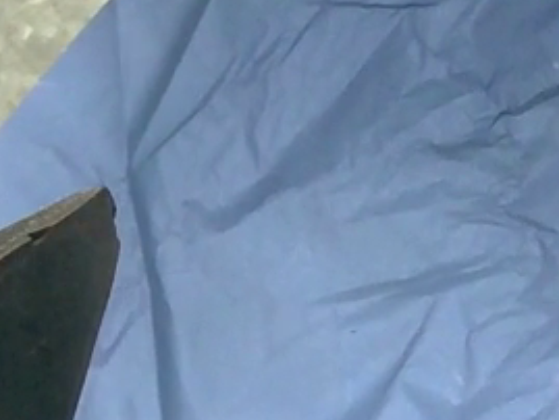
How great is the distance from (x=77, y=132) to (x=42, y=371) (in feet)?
1.300

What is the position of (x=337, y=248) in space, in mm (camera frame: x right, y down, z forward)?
(29, 18, 435)

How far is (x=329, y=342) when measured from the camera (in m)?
0.427

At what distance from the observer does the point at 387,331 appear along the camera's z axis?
0.414m

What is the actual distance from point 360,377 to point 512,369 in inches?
2.76

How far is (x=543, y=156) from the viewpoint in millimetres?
396

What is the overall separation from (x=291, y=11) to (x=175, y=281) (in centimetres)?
14.8

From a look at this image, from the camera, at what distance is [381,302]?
0.418m

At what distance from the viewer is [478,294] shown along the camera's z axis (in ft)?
1.302

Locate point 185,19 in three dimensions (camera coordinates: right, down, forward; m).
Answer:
(-0.050, -0.104, 0.497)

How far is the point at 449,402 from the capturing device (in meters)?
0.393

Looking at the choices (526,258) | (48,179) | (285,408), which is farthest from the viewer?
(48,179)

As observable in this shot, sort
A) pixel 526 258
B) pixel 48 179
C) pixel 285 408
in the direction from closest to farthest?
pixel 526 258 → pixel 285 408 → pixel 48 179

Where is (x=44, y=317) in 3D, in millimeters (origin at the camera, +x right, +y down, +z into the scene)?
(-31, 14, 129)

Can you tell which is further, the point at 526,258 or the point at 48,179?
the point at 48,179

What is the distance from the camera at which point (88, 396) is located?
0.481m

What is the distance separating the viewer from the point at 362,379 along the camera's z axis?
0.415 m

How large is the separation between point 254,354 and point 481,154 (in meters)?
0.143

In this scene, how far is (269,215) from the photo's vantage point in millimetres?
456

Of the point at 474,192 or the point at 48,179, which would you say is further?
the point at 48,179

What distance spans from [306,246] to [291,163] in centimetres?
4.2

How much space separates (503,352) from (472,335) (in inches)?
0.62
